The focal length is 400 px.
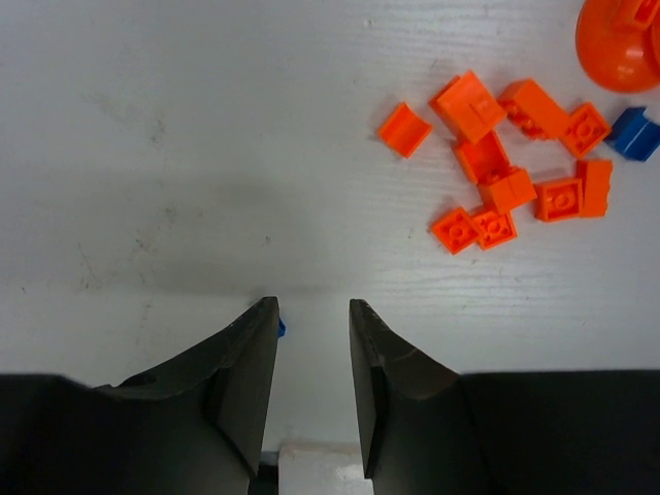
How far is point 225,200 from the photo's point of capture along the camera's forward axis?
172mm

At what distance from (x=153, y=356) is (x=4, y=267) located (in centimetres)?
7.7

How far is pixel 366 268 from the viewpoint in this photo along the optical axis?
0.182 m

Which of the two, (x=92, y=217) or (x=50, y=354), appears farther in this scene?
(x=50, y=354)

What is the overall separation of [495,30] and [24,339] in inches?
9.81

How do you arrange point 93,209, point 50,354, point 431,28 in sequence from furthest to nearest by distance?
1. point 50,354
2. point 93,209
3. point 431,28

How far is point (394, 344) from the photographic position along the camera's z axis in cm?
9.2

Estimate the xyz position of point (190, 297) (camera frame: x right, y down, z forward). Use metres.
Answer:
(-0.066, 0.020, 0.186)

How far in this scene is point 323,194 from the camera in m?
0.172

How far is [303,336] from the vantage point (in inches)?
7.56

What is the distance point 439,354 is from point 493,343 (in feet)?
0.086

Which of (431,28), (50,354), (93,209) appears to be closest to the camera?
(431,28)

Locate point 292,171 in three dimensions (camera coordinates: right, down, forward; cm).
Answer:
(-1.7, -3.4, 16.9)

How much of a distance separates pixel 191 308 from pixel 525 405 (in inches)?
6.92

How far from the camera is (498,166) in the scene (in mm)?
162

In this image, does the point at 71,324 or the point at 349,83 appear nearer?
the point at 349,83

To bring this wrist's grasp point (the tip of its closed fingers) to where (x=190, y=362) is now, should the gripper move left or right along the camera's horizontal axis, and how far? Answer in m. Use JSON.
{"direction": "left", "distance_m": 0.023}

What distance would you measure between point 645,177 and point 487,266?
0.244 feet

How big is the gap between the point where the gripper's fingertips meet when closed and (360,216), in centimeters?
4.5

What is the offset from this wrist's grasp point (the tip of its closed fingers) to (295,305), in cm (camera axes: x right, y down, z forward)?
(-1.1, 0.8, 3.7)

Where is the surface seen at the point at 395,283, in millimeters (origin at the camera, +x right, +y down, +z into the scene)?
(29, 14, 184)

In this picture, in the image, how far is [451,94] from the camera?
0.146 m

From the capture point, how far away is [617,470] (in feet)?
0.097

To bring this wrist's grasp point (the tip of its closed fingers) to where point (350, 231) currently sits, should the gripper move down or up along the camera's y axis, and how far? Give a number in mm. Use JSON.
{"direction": "up", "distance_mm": 26}

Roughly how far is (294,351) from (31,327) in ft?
0.413

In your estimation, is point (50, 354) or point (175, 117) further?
point (50, 354)

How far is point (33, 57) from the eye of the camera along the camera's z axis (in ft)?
0.510
